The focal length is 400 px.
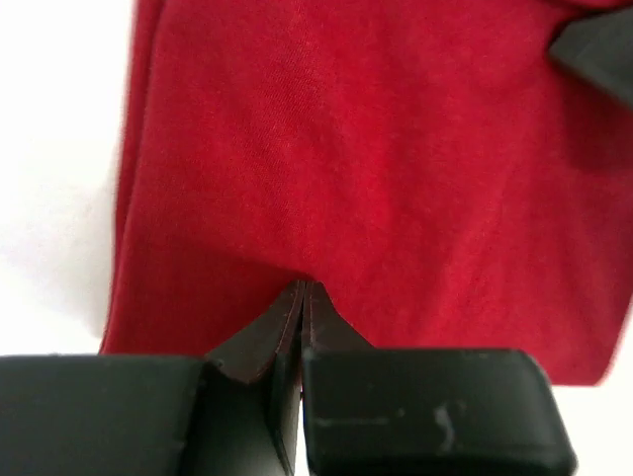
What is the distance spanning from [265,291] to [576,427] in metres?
0.215

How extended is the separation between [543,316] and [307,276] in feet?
0.391

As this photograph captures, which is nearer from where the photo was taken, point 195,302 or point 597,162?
point 195,302

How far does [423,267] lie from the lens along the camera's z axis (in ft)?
0.527

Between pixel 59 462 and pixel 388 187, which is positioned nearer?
pixel 59 462

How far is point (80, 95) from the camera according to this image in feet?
0.395

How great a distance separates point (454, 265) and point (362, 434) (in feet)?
0.468

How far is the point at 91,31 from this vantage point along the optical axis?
4.64 inches

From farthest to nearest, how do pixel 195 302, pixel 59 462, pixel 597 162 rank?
1. pixel 597 162
2. pixel 195 302
3. pixel 59 462

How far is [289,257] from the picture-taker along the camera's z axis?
5.73 inches

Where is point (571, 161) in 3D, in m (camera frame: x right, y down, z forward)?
(0.109, -0.033, 0.169)

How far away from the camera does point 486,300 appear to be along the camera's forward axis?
0.174 meters

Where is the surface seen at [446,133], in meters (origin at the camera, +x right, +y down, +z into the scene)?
(0.049, -0.040, 0.151)

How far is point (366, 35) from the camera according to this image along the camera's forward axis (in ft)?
0.444

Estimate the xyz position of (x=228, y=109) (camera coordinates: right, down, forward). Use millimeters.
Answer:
(-29, -41, 129)

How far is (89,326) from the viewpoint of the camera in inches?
5.31

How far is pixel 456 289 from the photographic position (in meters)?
0.166

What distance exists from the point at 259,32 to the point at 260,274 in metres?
0.080

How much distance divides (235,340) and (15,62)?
10.1 centimetres

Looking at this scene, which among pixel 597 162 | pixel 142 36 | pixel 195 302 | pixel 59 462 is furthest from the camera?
pixel 597 162

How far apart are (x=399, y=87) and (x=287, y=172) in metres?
0.051

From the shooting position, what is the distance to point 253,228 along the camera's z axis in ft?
0.455

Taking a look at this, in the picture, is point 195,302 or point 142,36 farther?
point 195,302
